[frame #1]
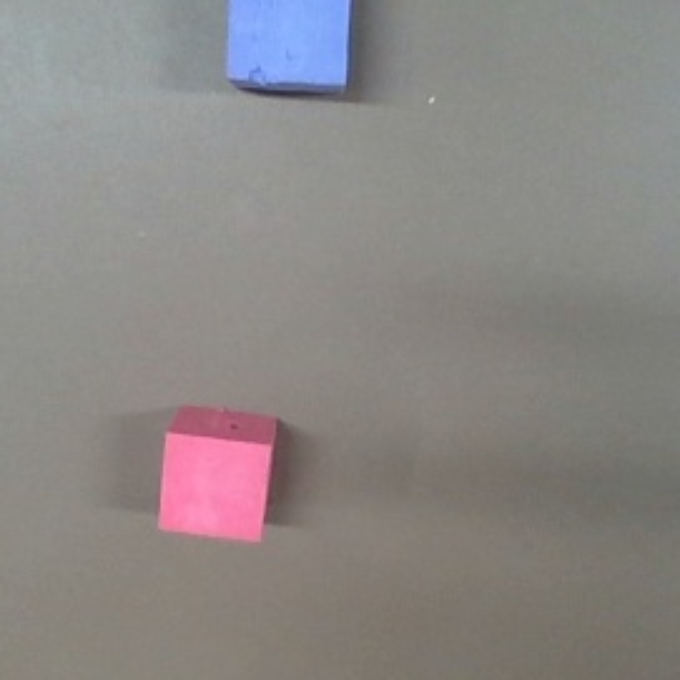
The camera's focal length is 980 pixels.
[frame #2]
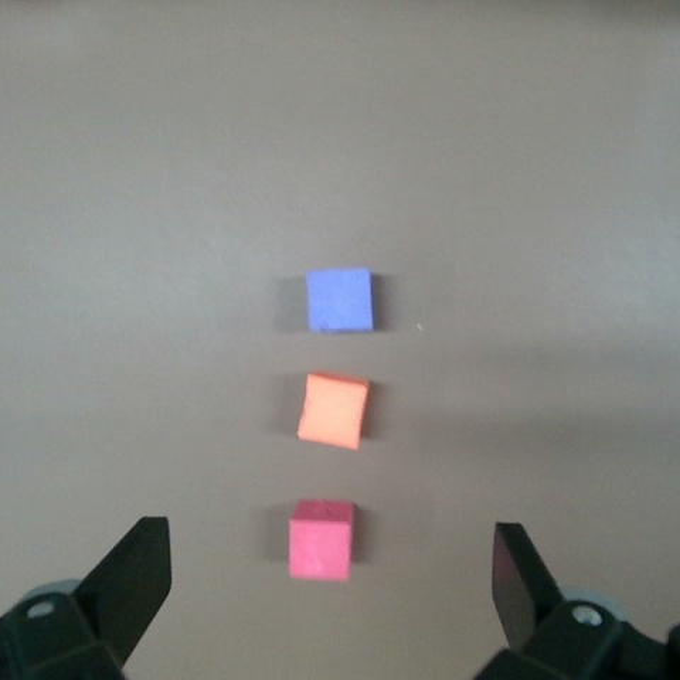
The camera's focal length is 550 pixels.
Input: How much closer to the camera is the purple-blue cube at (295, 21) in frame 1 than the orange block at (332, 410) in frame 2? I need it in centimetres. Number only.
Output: 8.0
